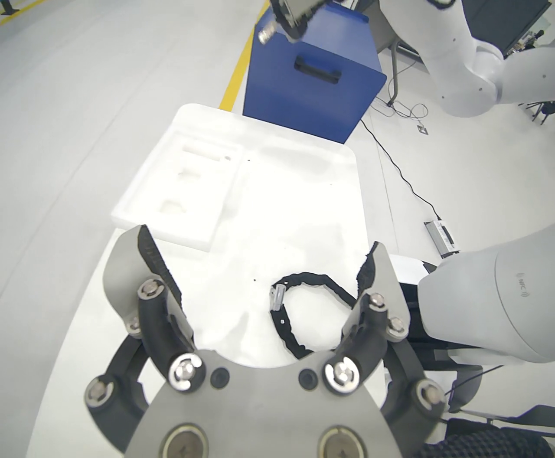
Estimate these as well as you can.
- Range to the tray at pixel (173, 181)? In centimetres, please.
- It's roughly 46.8 centimetres from the lens.
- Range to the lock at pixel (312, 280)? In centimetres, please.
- It's roughly 45.0 centimetres from the lens.
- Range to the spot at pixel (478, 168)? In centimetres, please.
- It's roughly 214.6 centimetres from the lens.
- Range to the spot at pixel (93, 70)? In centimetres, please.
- It's roughly 146.9 centimetres from the lens.
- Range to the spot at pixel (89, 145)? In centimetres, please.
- It's roughly 117.3 centimetres from the lens.
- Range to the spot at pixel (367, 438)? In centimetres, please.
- It's roughly 4.7 centimetres from the lens.
